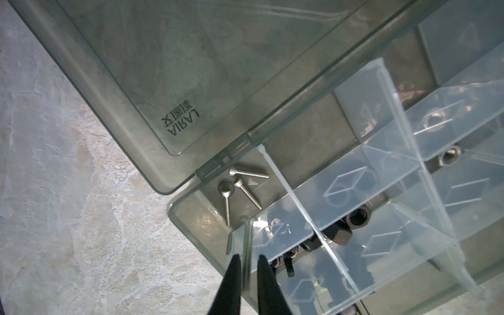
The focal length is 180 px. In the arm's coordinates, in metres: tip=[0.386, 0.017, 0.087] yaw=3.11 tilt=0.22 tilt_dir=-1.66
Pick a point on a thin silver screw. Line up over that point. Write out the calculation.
Thin silver screw: pixel (227, 208)
Spot straight below the gripper: (249, 257)
Error right in the image ≈ -0.020 m
Error up in the image ≈ -0.010 m, ignoring height (the point only appears above the landing spot because of the viewpoint)
Image right, in the arm's axes = (cos(yaw), sin(yaw)) = (cos(3.11), sin(3.11)) = (-1.000, 0.032)
Image up, in the arm's axes = (-sin(yaw), cos(yaw)) = (-0.032, -1.000)
Move = error right × image right + error up × image up = -0.020 × (-1.000, 0.032) + (-0.010) × (-0.032, -1.000) = (0.020, 0.009) m
New position = tip + move = (0.386, 0.017) + (0.020, 0.009) = (0.406, 0.026) m
Distance to move = √(0.020² + 0.009²) = 0.022 m
Lined up to begin with (within 0.02 m)? 0.022 ≥ 0.02, so no
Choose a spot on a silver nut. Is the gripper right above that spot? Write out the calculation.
Silver nut: pixel (450, 158)
Spot straight below the gripper: (249, 257)
Error right in the image ≈ 0.178 m
Error up in the image ≈ 0.034 m
Image right, in the arm's axes = (cos(yaw), sin(yaw)) = (cos(3.11), sin(3.11)) = (-1.000, 0.032)
Image up, in the arm's axes = (-sin(yaw), cos(yaw)) = (-0.032, -1.000)
Move = error right × image right + error up × image up = 0.178 × (-1.000, 0.032) + 0.034 × (-0.032, -1.000) = (-0.179, -0.028) m
New position = tip + move = (0.386, 0.017) + (-0.179, -0.028) = (0.207, -0.011) m
Distance to move = √((-0.179)² + (-0.028)²) = 0.181 m
Lined up (within 0.02 m)? 0.181 ≥ 0.02, so no
